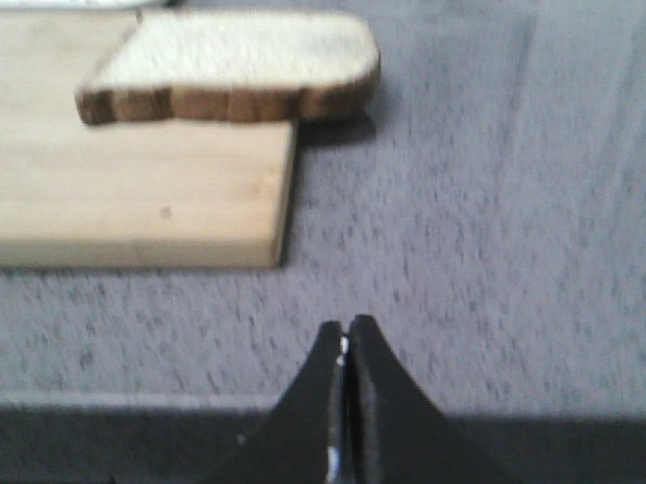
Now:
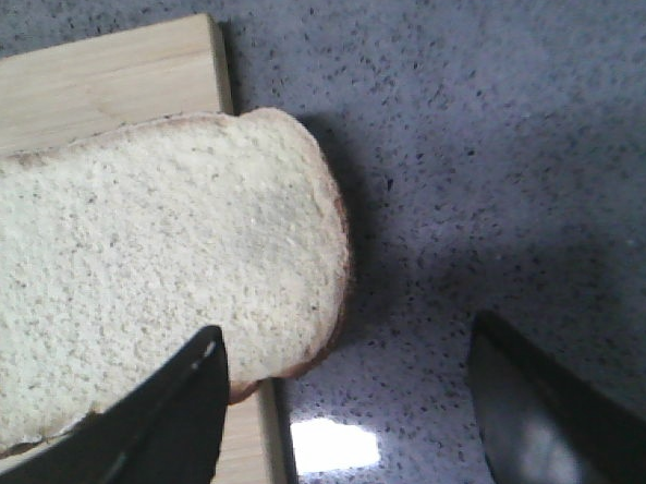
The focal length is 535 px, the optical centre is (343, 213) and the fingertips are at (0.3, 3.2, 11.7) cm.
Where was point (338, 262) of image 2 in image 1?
[370, 58]
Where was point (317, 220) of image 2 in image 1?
[360, 47]
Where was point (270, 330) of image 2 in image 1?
[316, 71]
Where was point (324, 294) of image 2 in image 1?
[357, 65]
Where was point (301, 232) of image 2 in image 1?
[348, 48]
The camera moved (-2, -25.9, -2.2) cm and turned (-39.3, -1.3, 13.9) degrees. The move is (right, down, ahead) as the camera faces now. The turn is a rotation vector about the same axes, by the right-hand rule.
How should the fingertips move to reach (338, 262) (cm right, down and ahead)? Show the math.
Same point in image 1: (370, 58)
Lens distortion: small
With the camera's turn undone = (370, 58) rotated by (39.3, 1.3, -13.9) degrees = (274, -565)
Shift in y = -565 - 262 = -827 px
Pixels from centre = -565 - 213 = -778 px
Depth = (focal length × move down - pixels from centre × move ahead) / shift = (535 × (-25.9) - (-778) × (-2.2)) / (-827) = (-13856.5 - 1711.6) / (-827) = -15568.1 / (-827) = 18.8 cm
Right of the camera = (x - centre x) × depth / focal length = (338 - 343) × 18.8 / 535 = -0.2 cm
Down from the camera = (y - centre y) × depth / focal length = (262 - 213) × 18.8 / 535 = 1.7 cm
From the fingertips = (right, down, depth) - fingertips = (-0.2, 1.7, 18.8) - (0.3, 3.2, 11.7) = (-0.5, -1.5, 7.1) cm
Between the fingers? no
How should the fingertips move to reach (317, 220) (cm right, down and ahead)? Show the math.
Same point in image 1: (360, 47)
Lens distortion: small
With the camera's turn undone = (360, 47) rotated by (39.3, 1.3, -13.9) degrees = (251, -591)
Shift in y = -591 - 220 = -811 px
Pixels from centre = -591 - 213 = -804 px
Depth = (focal length × move down - pixels from centre × move ahead) / shift = (535 × (-25.9) - (-804) × (-2.2)) / (-811) = (-13856.5 - 1768.8) / (-811) = -15625.3 / (-811) = 19.3 cm
Right of the camera = (x - centre x) × depth / focal length = (317 - 343) × 19.3 / 535 = -0.9 cm
Down from the camera = (y - centre y) × depth / focal length = (220 - 213) × 19.3 / 535 = 0.3 cm
From the fingertips = (right, down, depth) - fingertips = (-0.9, 0.3, 19.3) - (0.3, 3.2, 11.7) = (-1.2, -2.9, 7.6) cm
Between the fingers? no
